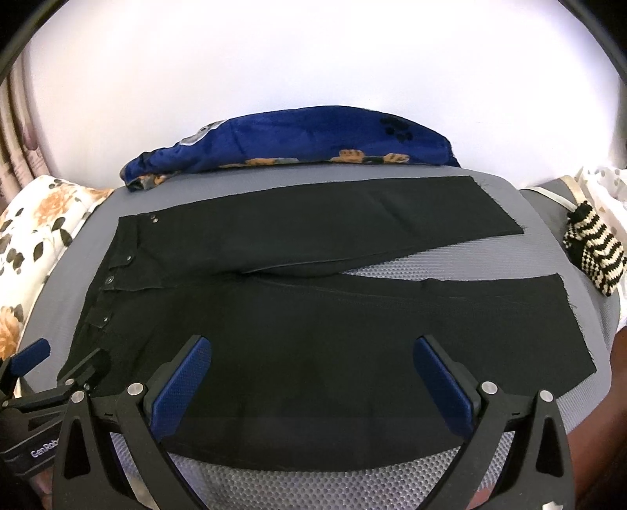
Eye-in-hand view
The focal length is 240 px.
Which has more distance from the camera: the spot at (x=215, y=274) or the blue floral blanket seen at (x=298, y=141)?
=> The blue floral blanket seen at (x=298, y=141) lies farther out.
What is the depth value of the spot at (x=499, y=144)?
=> It's roughly 45.6 centimeters from the lens.
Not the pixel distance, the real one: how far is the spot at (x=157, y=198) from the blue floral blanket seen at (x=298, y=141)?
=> About 33.5 centimeters, straight-line.
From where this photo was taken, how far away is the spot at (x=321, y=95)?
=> It's 44.6 centimeters away.
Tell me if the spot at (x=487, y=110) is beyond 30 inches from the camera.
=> no
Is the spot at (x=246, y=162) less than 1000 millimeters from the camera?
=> yes
